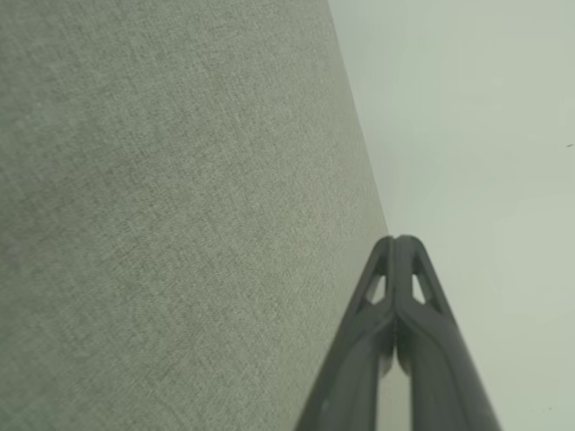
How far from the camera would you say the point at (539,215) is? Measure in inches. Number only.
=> 22.1
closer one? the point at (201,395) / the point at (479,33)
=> point at (201,395)
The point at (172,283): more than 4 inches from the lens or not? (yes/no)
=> Yes
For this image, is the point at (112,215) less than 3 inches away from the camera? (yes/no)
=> No
